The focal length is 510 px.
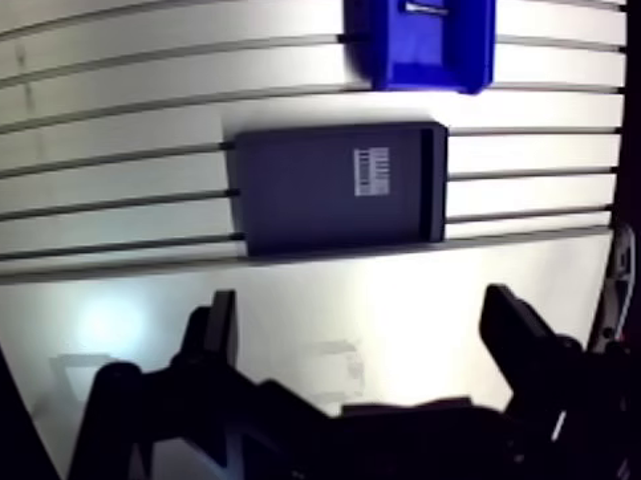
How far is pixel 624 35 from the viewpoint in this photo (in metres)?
0.489

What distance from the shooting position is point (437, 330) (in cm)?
60.3

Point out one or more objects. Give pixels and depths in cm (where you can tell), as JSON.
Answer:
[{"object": "white barcode label", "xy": [372, 170], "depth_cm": 51.9}, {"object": "blue bin", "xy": [430, 76], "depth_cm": 47.2}, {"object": "small metal bolt", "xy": [421, 7]}, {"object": "dark flat tray", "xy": [296, 192], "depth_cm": 52.1}]

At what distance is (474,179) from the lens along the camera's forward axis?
54.6cm

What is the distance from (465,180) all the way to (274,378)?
1.058 ft

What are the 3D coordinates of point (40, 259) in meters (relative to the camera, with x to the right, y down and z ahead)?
(-0.321, 0.022, 0.524)

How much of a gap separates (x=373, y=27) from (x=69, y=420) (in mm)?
617

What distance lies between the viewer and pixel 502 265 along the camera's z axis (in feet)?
1.897

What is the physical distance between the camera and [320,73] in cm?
48.2

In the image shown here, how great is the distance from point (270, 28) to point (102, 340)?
1.311 feet

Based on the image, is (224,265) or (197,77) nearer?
(197,77)

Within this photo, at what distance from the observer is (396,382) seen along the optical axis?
2.057 ft

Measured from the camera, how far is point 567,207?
57.4cm

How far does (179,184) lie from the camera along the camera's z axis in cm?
50.9

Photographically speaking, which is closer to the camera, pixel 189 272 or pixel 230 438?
pixel 230 438

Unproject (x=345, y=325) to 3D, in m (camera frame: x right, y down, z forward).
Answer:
(0.030, 0.099, 0.585)

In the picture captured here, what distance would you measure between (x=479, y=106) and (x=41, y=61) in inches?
18.05

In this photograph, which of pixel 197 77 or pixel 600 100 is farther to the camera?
pixel 600 100
